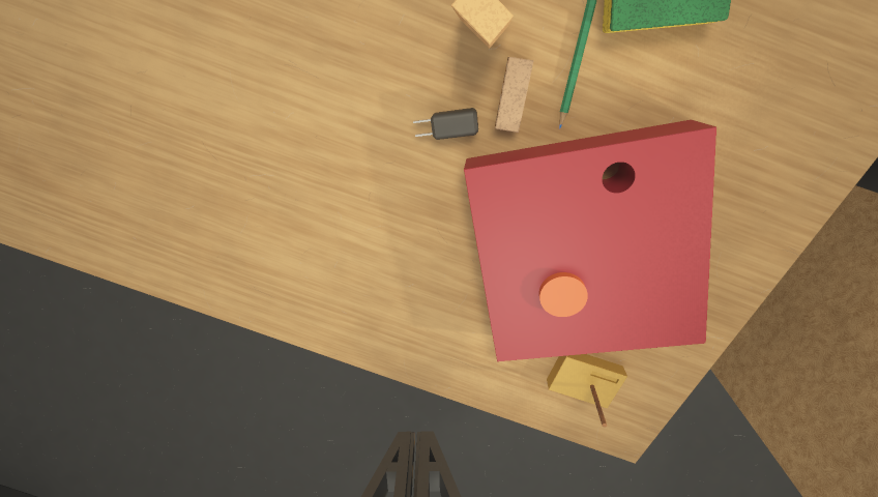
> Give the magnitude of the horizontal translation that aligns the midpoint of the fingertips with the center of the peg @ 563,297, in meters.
0.14
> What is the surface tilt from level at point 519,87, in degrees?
0
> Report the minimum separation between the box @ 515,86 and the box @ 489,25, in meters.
0.02
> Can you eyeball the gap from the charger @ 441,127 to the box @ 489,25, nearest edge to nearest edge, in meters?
0.05
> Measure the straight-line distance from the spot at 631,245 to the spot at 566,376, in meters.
0.19
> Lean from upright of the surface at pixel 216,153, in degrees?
90
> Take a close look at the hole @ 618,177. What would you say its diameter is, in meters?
0.03
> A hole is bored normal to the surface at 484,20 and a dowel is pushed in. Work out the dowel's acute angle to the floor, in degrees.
90
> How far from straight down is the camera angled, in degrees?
24
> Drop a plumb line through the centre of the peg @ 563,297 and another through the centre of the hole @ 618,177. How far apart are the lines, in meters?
0.12
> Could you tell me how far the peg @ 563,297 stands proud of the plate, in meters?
0.01
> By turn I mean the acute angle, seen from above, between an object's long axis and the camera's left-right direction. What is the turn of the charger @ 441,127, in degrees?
8
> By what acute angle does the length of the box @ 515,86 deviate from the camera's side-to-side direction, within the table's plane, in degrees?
82
